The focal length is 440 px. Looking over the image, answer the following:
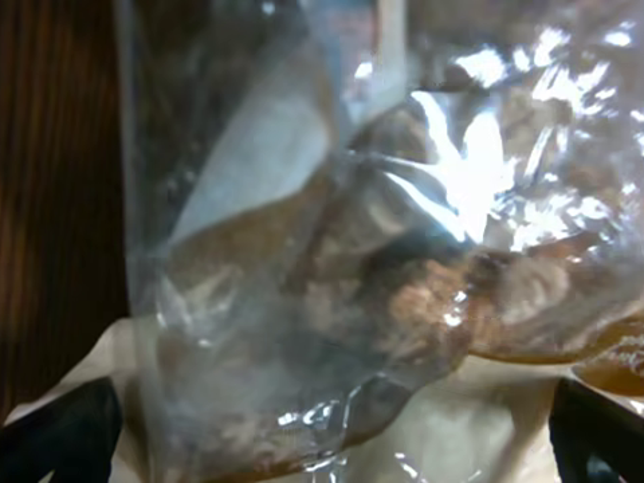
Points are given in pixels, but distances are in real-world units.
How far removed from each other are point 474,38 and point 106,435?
0.369 feet

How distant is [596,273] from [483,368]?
4.0 centimetres

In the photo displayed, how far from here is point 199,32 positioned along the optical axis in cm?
8.6

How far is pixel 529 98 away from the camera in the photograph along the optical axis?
96 mm

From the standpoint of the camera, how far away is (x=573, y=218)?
10.9cm

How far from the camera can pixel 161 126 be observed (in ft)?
0.306

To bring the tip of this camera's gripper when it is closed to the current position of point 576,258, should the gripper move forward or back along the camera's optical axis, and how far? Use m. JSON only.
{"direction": "forward", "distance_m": 0.018}

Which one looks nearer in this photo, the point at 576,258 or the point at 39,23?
the point at 39,23

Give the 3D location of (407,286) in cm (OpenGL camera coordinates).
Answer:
(2.1, -1.1, -10.8)

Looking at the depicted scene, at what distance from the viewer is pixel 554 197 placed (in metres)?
0.106

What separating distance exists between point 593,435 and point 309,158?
7.7 centimetres

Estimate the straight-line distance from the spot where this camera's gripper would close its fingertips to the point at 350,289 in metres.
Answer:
0.026

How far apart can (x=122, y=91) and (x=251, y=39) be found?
2.9 centimetres

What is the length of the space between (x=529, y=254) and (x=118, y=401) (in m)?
0.105

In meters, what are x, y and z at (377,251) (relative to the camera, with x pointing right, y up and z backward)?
(0.013, -0.002, -0.104)

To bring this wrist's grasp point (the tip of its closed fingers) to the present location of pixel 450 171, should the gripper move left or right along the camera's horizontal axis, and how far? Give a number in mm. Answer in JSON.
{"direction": "right", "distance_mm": 26}

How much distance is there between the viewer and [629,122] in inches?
4.03

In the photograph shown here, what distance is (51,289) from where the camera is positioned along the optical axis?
0.350ft

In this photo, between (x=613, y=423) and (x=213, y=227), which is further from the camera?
(x=213, y=227)

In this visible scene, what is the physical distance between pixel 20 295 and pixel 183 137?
57mm

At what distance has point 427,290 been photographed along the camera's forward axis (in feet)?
0.357

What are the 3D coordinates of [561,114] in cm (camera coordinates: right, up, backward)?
(5.5, 2.9, -9.8)

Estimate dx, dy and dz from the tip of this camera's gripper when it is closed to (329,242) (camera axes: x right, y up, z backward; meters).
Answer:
(-0.001, 0.034, -0.007)

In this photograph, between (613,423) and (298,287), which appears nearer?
(613,423)

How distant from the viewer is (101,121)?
0.306 ft
